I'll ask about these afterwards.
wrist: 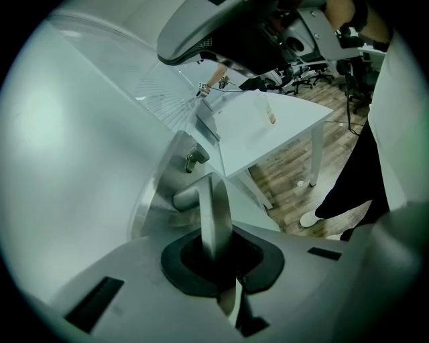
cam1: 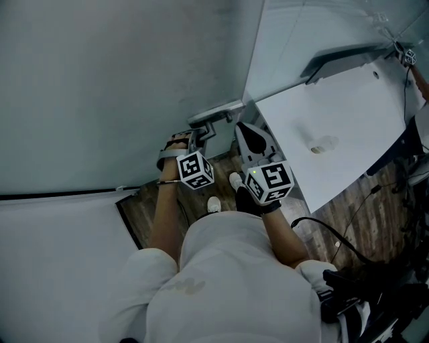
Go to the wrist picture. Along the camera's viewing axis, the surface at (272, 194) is 100 cm out.
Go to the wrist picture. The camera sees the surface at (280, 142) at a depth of 39 cm.
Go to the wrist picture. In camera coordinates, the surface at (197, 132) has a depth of 57 cm.
